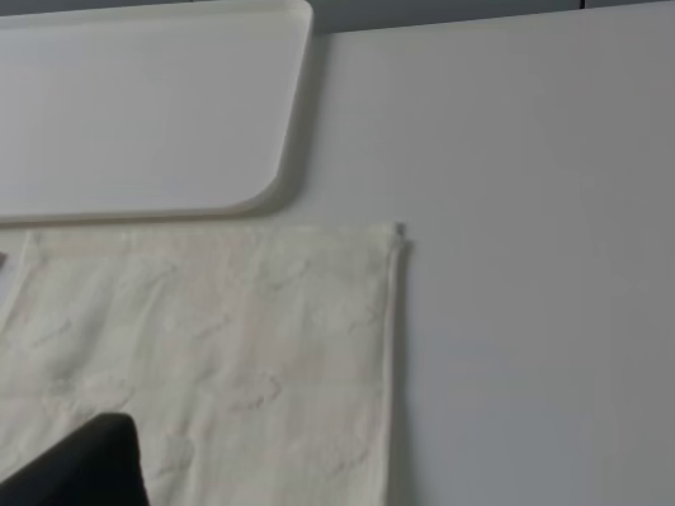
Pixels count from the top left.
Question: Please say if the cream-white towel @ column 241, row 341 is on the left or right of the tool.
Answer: left

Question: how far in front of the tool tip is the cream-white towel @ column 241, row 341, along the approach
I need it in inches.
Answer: approximately 11.9 inches

